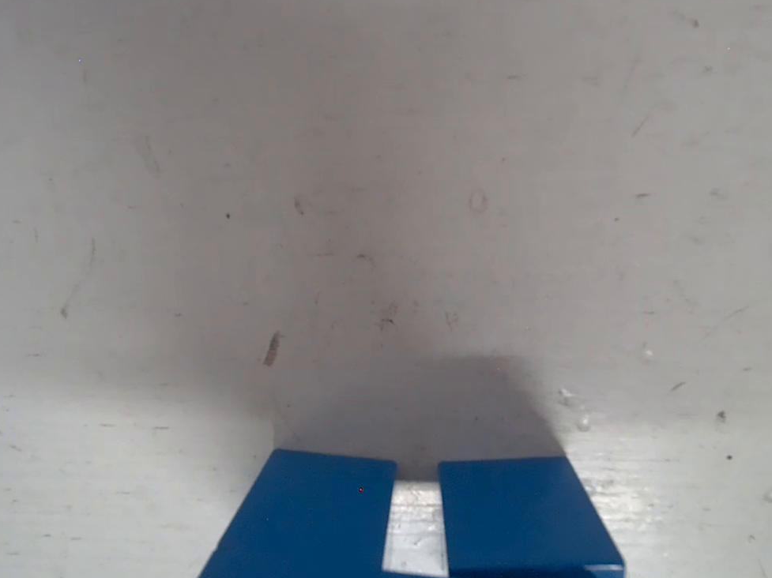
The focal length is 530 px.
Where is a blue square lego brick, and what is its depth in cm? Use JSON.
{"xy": [525, 531], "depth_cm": 10.5}
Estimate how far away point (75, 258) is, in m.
0.122
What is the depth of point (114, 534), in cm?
14.6
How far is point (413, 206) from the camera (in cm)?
11.2
